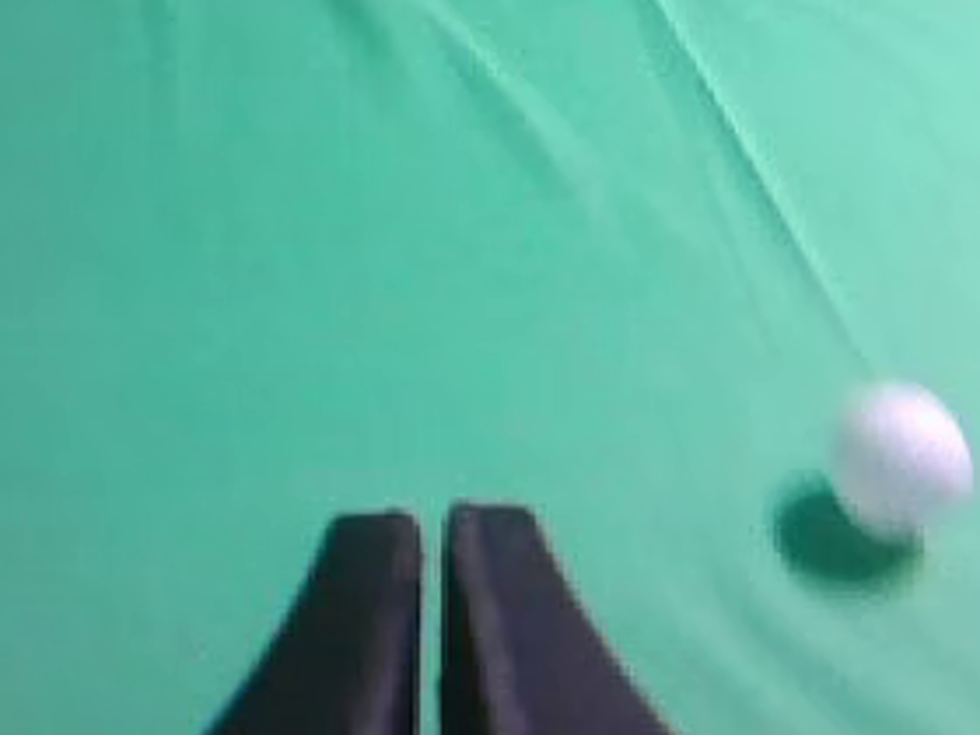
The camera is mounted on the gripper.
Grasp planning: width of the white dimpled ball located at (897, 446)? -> 0.040 m.
